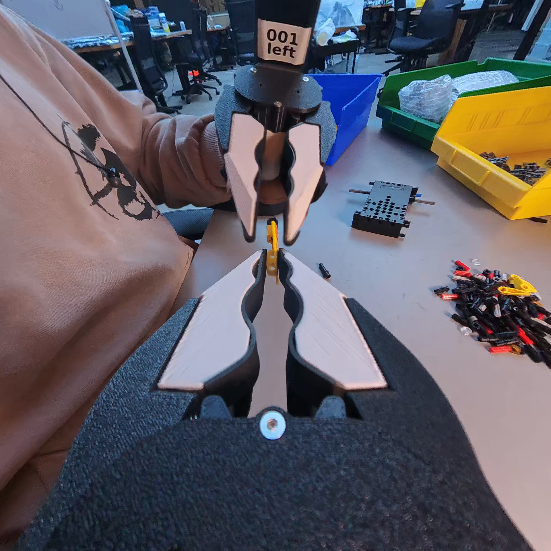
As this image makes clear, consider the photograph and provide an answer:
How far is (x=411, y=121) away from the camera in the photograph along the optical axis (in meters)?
0.49

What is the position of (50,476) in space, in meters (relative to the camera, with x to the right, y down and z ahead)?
(-0.167, 0.149, 0.172)

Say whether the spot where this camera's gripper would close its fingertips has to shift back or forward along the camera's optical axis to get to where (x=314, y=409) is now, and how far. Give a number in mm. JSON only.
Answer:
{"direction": "forward", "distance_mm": 38}

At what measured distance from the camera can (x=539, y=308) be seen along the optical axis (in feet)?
0.74

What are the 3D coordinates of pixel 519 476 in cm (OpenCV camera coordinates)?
(16.4, 13.5, 15.5)

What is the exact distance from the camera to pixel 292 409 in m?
0.19

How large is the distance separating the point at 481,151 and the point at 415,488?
605 millimetres

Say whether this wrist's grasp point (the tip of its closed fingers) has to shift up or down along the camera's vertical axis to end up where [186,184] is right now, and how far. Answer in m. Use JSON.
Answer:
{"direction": "up", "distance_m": 0.119}

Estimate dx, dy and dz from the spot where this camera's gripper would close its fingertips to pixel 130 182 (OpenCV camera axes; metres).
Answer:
(-0.179, -0.100, 0.131)

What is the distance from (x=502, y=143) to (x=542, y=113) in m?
0.06

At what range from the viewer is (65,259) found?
0.612ft

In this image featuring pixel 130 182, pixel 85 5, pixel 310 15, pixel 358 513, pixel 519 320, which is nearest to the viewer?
pixel 358 513

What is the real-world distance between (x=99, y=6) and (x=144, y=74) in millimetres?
735

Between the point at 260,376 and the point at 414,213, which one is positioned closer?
the point at 260,376

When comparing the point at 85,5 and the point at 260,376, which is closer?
the point at 260,376

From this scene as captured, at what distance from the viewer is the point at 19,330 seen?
0.500 feet

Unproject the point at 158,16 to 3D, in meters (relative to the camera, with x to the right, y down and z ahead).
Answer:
(-1.735, -3.855, 3.437)

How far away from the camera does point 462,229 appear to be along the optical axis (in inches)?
12.65

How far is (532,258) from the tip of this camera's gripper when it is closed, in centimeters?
33.3

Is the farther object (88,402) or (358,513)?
(88,402)

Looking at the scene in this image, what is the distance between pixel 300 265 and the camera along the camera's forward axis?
11.7 centimetres

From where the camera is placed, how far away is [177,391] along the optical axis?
0.206 ft

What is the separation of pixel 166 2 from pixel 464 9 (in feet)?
14.48

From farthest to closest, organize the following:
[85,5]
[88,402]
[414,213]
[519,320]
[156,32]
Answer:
[156,32] → [85,5] → [414,213] → [519,320] → [88,402]

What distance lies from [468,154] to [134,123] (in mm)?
497

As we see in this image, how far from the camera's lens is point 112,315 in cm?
20.9

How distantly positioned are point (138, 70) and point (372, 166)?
3612 millimetres
